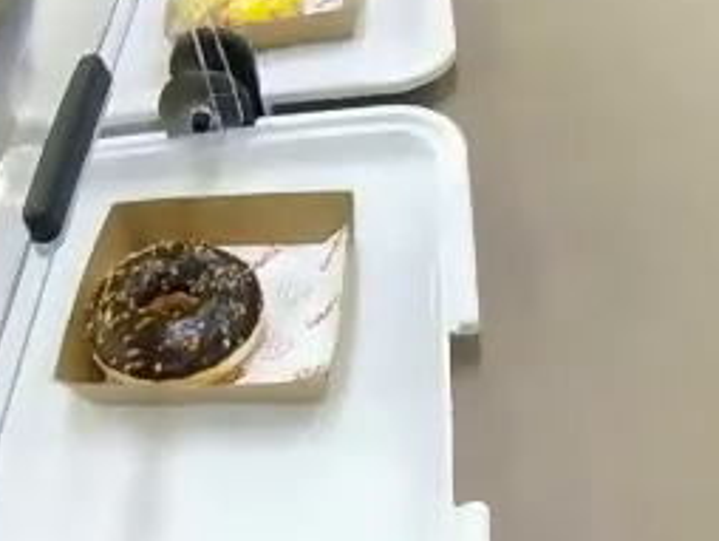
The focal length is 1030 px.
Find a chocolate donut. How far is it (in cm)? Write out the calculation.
Position in the image: (176, 310)
Opposite edges: (91, 311), (261, 311)
Apparent size = 261 - 91 = 170 px
Actual size ≈ 8.8 cm
Depth = focal length × actual size / apparent size = 1030 × 8.8 / 170 = 53.3 cm
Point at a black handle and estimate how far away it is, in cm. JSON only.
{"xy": [89, 89], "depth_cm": 36.3}
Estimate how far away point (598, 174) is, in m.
0.575
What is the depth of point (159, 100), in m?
0.599
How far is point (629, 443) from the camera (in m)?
0.460
